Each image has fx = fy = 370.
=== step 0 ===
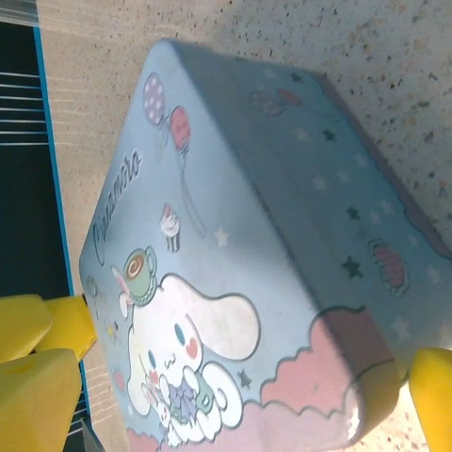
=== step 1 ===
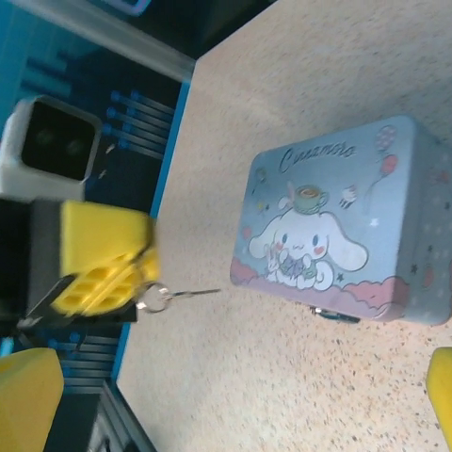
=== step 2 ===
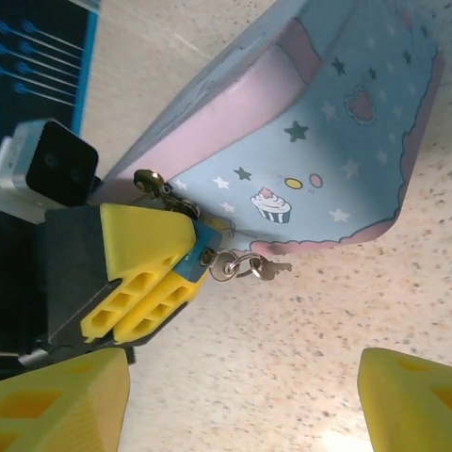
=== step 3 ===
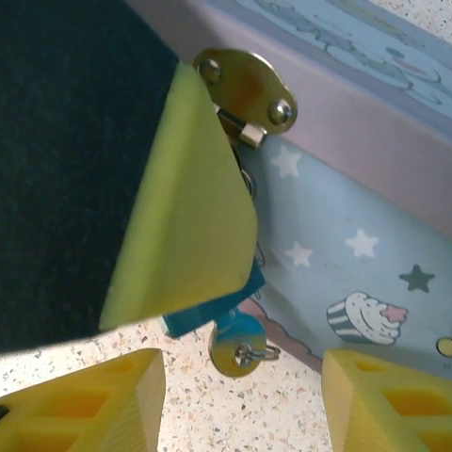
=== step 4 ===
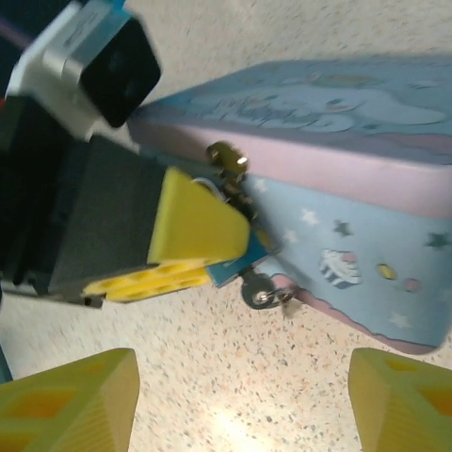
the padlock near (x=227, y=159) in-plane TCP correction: 1 cm left, 3 cm up
